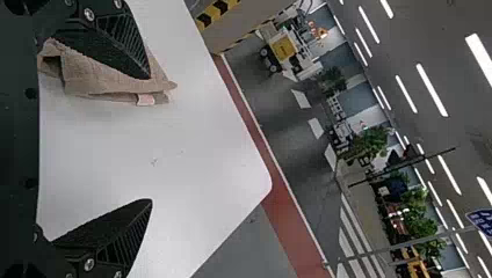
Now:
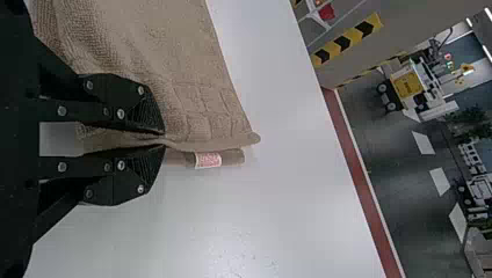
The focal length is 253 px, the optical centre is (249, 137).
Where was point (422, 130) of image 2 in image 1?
[300, 88]
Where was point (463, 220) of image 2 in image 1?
[334, 156]
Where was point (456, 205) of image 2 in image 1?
[328, 145]
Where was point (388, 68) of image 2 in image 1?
[266, 34]
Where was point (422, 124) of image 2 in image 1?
[299, 83]
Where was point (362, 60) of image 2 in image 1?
[241, 24]
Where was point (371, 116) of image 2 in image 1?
[258, 79]
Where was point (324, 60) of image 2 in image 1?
[207, 24]
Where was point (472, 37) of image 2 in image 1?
[326, 8]
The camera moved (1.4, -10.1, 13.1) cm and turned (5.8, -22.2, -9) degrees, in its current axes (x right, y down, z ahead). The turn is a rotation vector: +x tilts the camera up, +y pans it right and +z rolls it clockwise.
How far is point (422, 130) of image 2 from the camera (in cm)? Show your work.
Match in image 1: (300, 88)
Lens distortion: small
Without the rotation = (300, 88) rotated by (-5.8, 22.2, 9) degrees = (422, 127)
Disparity in y = 127 - 130 = -3 px, too small to triangulate
Depth by eye ≈ 687.7 cm
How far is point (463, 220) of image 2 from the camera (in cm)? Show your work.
Match in image 1: (334, 156)
Lens distortion: small
Without the rotation = (334, 156) rotated by (-5.8, 22.2, 9) degrees = (462, 216)
Disparity in y = 216 - 220 = -4 px, too small to triangulate
Depth by eye ≈ 601.0 cm
